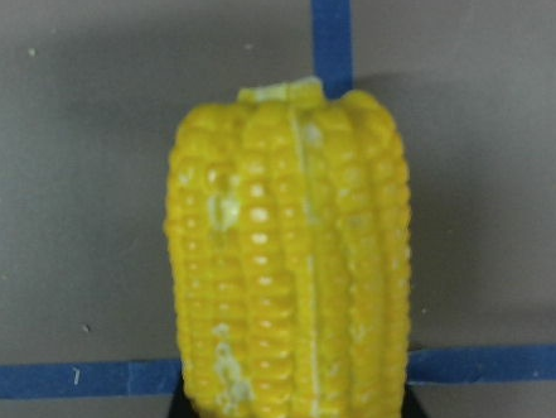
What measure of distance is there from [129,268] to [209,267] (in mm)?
53

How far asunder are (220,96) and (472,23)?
0.068 metres

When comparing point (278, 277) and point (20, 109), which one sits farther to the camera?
point (20, 109)

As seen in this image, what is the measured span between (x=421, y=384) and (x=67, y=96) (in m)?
0.128

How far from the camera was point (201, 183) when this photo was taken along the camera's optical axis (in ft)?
0.381

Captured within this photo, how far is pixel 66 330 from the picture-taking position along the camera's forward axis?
168 mm

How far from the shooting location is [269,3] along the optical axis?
0.498ft

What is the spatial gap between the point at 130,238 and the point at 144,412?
5.2cm

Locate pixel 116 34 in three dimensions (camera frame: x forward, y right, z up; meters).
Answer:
(0.153, -0.043, 0.046)

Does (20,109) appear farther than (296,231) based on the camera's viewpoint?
Yes

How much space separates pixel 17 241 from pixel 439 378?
0.414 ft

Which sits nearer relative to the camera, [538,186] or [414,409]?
[414,409]

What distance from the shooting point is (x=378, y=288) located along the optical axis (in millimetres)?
120

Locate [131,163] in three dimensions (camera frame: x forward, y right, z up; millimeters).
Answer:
(160, -40, 12)

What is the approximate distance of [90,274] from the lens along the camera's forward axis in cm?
16.4

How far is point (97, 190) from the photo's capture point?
16.1 centimetres

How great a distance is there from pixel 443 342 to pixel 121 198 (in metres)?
0.099

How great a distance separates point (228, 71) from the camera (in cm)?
15.5

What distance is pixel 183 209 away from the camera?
4.70 inches

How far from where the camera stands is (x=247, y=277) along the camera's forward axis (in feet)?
0.384

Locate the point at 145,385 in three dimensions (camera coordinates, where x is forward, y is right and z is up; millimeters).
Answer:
(171, -39, -51)
